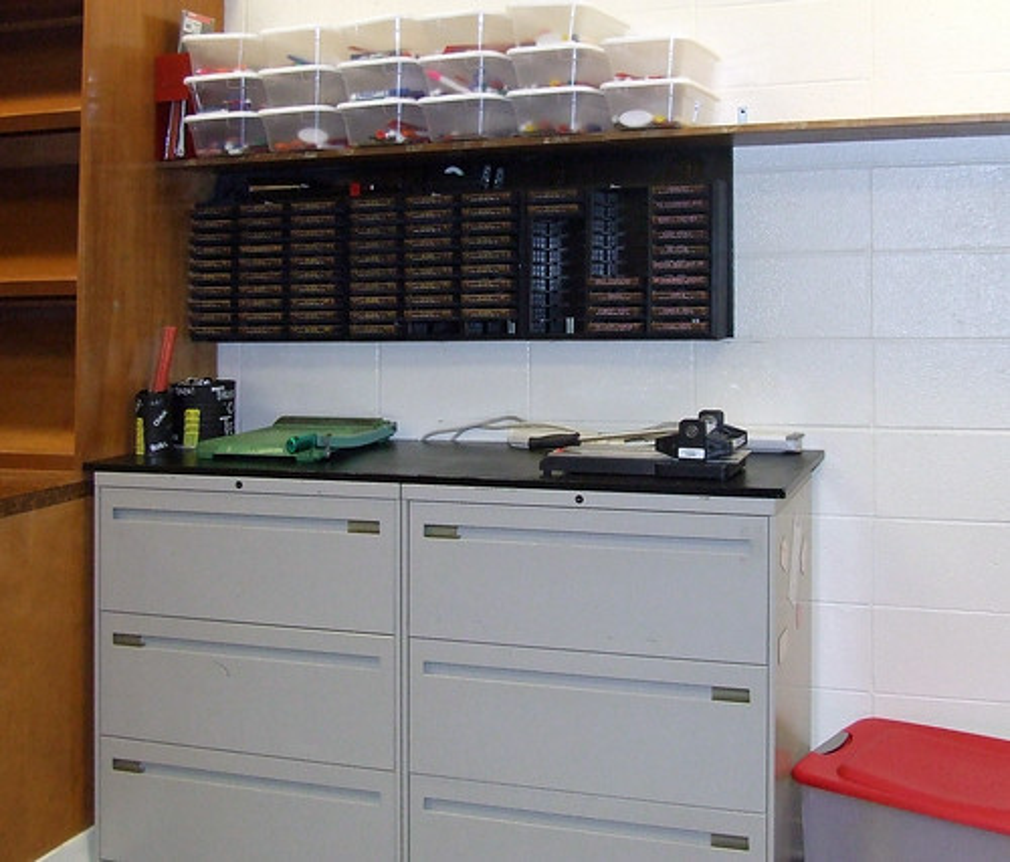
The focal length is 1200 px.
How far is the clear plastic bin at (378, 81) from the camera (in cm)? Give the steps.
Edges: (342, 79), (425, 77)
Physical span ≈ 17.8 cm
Apparent span = √((425 - 342)² + (79 - 77)²) = 83 px
Depth = focal length · physical span / apparent span = 1200 · 17.8 / 83 = 257.3 cm
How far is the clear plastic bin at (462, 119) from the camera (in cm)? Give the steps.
Edges: (424, 119), (514, 114)
Physical span ≈ 19.2 cm
Apparent span = √((514 - 424)² + (119 - 114)²) = 90 px
Depth = focal length · physical span / apparent span = 1200 · 19.2 / 90 = 256.0 cm
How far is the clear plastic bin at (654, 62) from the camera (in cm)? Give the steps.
Edges: (604, 51), (718, 61)
Physical span ≈ 23.3 cm
Apparent span = √((718 - 604)² + (61 - 51)²) = 114 px
Depth = focal length · physical span / apparent span = 1200 · 23.3 / 114 = 245.3 cm
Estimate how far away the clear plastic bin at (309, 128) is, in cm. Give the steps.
Edges: (264, 130), (344, 126)
Physical span ≈ 17.7 cm
Apparent span = √((344 - 264)² + (130 - 126)²) = 80 px
Depth = focal length · physical span / apparent span = 1200 · 17.7 / 80 = 265.5 cm
